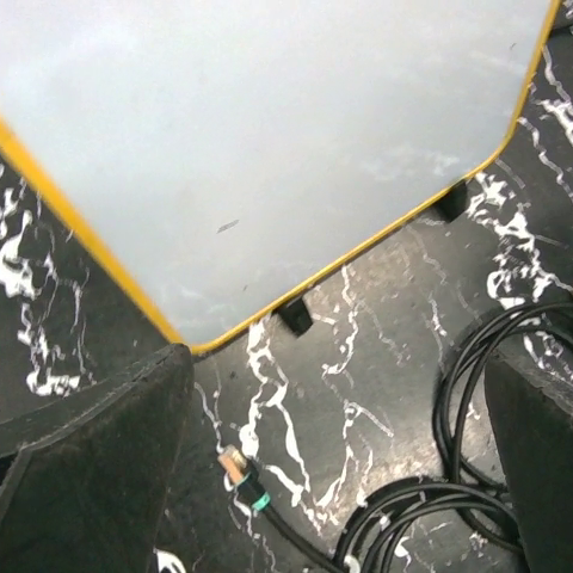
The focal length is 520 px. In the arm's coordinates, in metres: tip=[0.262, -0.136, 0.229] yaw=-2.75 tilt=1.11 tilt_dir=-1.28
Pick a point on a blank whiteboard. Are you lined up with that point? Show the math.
Blank whiteboard: pixel (240, 130)
Where the gripper would land if it went straight down: (278, 385)
Error right in the image ≈ -0.031 m
Error up in the image ≈ 0.094 m
Image right, in the arm's axes = (cos(yaw), sin(yaw)) = (cos(-2.75), sin(-2.75)) = (-0.924, -0.382)
Image up, in the arm's axes = (-sin(yaw), cos(yaw)) = (0.382, -0.924)
Move = error right * image right + error up * image up = -0.031 * (-0.924, -0.382) + 0.094 * (0.382, -0.924) = (0.065, -0.075) m
New position = tip + move = (0.262, -0.136) + (0.065, -0.075) = (0.327, -0.211) m
Distance to move = sqrt(0.065^2 + (-0.075)^2) = 0.099 m
Lined up (within 0.02 m)? 0.099 >= 0.02, so no
